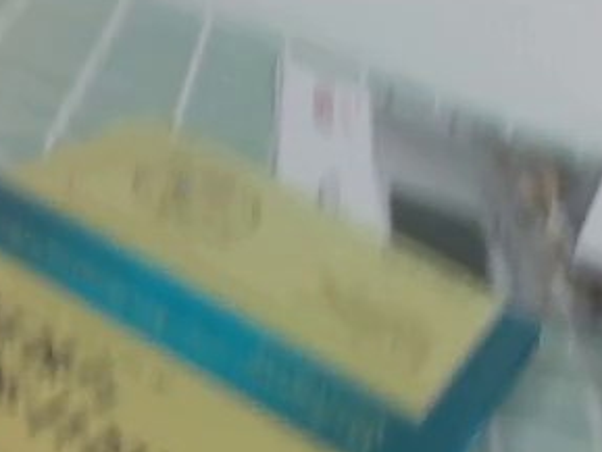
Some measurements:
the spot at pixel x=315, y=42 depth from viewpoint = 85.8 centimetres
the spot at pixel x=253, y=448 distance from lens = 38.2 centimetres
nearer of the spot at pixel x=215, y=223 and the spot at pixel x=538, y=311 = the spot at pixel x=215, y=223
